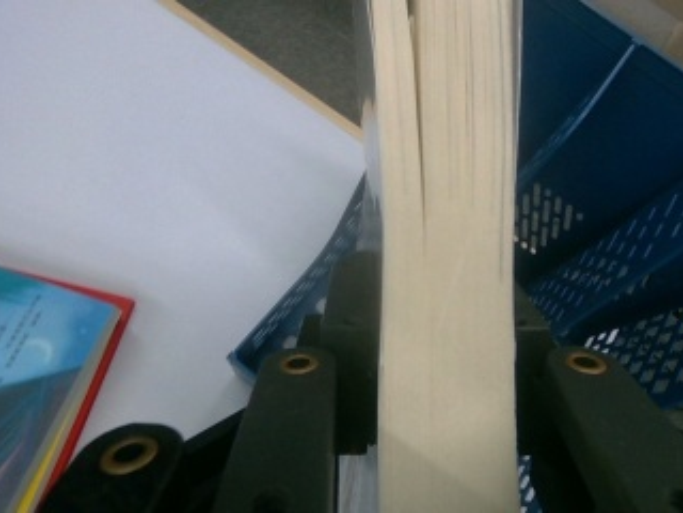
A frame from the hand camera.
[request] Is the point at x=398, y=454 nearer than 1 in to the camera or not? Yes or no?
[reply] No.
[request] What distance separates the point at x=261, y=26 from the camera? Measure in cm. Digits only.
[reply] 138.5
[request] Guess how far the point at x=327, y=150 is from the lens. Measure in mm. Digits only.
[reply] 516
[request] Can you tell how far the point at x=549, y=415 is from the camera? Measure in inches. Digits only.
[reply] 2.7
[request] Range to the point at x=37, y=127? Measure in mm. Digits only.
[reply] 477
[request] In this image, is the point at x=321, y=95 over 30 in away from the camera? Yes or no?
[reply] Yes.
